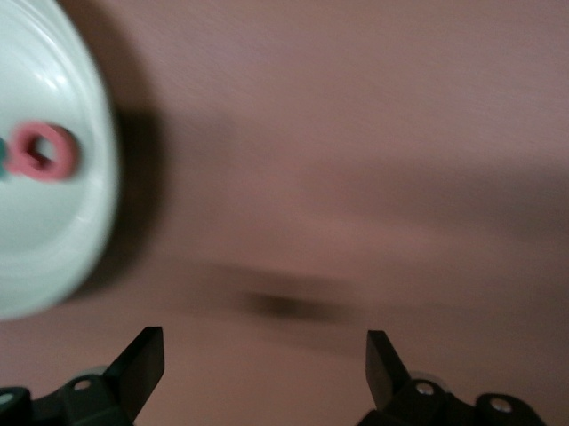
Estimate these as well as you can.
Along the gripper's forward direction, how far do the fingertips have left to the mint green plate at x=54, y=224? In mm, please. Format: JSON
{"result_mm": 36}
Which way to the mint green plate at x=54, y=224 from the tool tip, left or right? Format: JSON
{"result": "left"}
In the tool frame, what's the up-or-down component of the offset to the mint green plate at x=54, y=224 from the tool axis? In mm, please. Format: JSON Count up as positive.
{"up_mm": 55}
